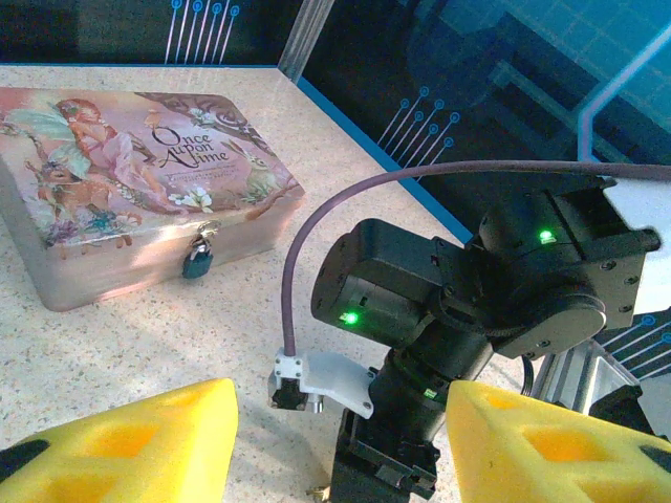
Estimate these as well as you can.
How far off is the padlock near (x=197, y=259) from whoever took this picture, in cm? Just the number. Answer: 37.4
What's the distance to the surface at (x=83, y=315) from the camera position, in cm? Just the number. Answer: 33.2
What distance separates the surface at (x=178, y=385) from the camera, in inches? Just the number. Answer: 13.1
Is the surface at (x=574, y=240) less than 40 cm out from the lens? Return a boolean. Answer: True
